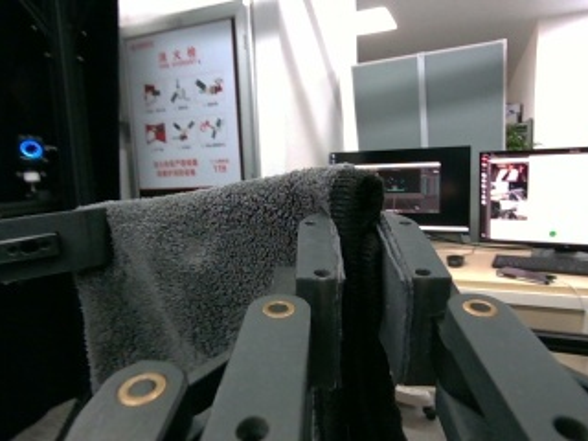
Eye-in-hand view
**Question:** Tell me which of the towel at (197, 267) and point (430, 370) sits nearer to the lens.
A) the towel at (197, 267)
B) point (430, 370)
**Answer:** B

**Question:** Tell me which of point (555, 293) and point (81, 375) sits nearer to the lens.
A) point (81, 375)
B) point (555, 293)
**Answer:** B

**Question:** Tell me which of point (52, 226) and point (151, 113) sits nearer to the lens.
A) point (52, 226)
B) point (151, 113)
**Answer:** A

